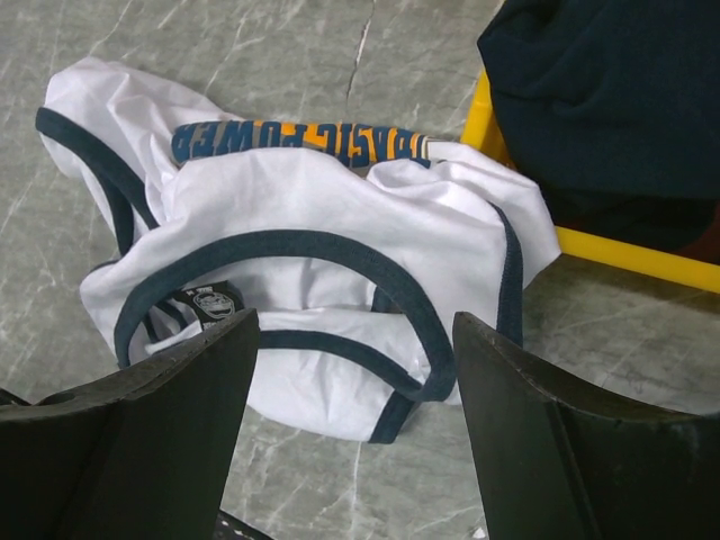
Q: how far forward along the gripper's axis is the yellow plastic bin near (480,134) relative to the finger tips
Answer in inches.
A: 4.8in.
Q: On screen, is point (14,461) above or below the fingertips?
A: Below.
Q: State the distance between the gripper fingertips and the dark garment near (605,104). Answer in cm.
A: 14.2cm.
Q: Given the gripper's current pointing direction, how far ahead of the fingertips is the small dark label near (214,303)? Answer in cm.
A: 8.0cm.
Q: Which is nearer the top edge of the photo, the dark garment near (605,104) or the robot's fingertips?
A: The dark garment near (605,104).
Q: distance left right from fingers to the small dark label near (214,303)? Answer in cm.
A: Left: 9.4cm.
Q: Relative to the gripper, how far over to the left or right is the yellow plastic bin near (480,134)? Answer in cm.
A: Right: 6.3cm.
